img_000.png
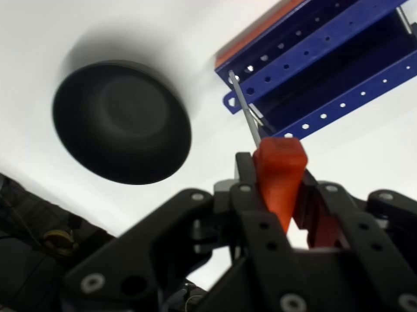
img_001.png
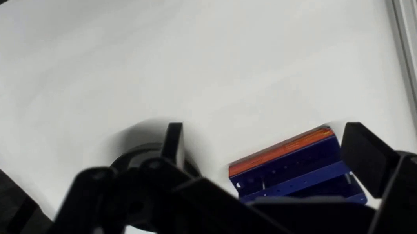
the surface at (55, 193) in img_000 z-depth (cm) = 57.3
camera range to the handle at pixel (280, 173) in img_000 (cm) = 14.1
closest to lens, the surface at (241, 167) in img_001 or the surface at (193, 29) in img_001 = surface at (193, 29) in img_001
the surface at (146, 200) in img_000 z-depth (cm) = 55.8
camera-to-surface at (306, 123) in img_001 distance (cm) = 51.2
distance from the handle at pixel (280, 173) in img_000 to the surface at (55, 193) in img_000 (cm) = 53.2
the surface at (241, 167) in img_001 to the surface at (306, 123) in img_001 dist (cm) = 14.6
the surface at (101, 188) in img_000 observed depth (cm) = 55.2
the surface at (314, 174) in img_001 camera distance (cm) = 49.3
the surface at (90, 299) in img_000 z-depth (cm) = 7.4
